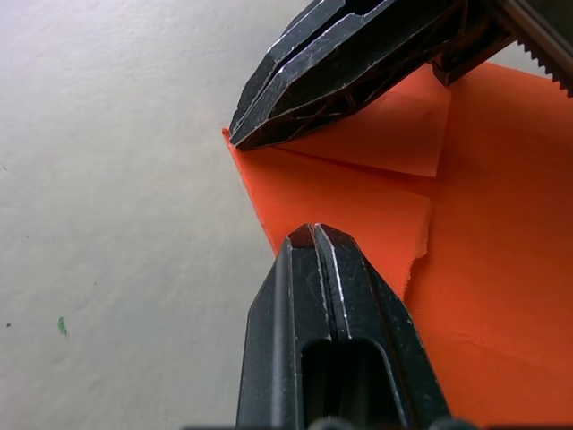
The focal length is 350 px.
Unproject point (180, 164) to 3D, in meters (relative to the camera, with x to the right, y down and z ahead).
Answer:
(-0.034, -0.016, 0.115)

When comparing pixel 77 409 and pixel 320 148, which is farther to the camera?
pixel 320 148

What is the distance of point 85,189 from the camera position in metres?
0.108

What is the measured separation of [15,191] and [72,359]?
0.184 feet

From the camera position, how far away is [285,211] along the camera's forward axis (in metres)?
0.107

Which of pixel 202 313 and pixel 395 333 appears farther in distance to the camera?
pixel 202 313

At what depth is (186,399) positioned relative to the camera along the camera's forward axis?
82 mm

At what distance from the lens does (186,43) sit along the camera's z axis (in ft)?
0.478

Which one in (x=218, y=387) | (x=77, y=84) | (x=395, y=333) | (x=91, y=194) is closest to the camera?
(x=395, y=333)

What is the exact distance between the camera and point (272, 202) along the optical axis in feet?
0.358

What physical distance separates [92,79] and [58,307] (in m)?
0.087

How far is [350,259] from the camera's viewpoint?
0.072 m

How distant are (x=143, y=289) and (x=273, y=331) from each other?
0.161 ft

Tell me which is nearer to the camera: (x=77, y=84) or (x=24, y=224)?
(x=24, y=224)

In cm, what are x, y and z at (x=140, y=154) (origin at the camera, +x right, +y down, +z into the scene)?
(-4.8, -1.9, 11.6)

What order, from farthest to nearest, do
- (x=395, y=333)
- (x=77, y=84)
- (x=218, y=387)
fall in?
(x=77, y=84)
(x=218, y=387)
(x=395, y=333)

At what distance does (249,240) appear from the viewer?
103 mm

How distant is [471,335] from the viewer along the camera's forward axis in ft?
0.296

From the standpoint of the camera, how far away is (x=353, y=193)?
0.111 m

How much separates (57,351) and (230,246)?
0.049m

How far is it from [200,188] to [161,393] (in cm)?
5.8

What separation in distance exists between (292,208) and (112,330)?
58 mm

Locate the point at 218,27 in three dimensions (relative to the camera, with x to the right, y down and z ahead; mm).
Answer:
(-29, -80, 152)
